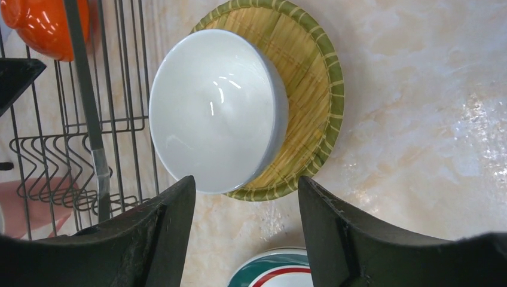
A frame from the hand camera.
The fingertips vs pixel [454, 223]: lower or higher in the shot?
In the shot, the fingertips appear higher than pixel [454, 223].
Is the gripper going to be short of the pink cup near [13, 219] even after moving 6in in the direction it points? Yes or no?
no
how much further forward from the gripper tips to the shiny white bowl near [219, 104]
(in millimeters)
93mm in the pointing direction.
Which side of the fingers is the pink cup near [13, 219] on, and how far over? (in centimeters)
33.0cm left or so.
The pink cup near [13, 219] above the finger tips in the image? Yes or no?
No.
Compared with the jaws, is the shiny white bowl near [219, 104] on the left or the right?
left
